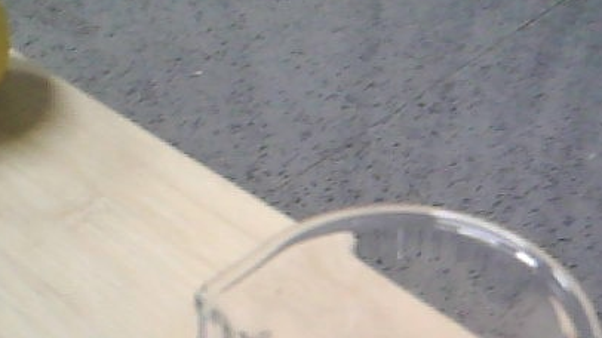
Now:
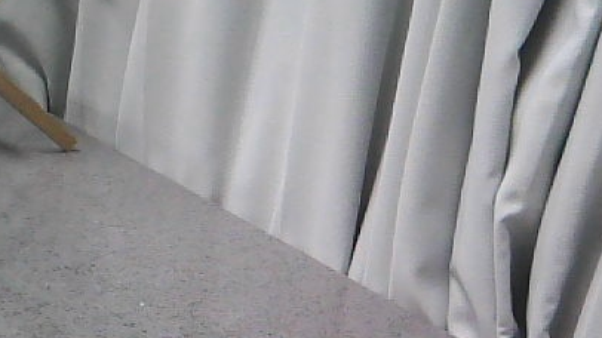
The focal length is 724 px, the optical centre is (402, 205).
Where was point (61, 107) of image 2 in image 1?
out of view
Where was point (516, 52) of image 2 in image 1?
out of view
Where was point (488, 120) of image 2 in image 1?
out of view
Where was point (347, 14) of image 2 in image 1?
out of view
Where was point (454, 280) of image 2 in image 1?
out of view
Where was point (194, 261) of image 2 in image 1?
out of view
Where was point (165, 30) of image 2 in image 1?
out of view
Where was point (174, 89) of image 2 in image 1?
out of view
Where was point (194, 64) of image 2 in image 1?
out of view
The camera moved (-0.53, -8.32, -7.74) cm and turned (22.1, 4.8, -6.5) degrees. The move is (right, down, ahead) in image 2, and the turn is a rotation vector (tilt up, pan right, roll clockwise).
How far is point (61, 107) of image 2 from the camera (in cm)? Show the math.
Same point in image 1: out of view, so can't triangulate
Estimated depth ≈ 97.2 cm
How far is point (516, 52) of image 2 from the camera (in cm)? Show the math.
Same point in image 1: out of view, so can't triangulate
Estimated depth ≈ 55.5 cm
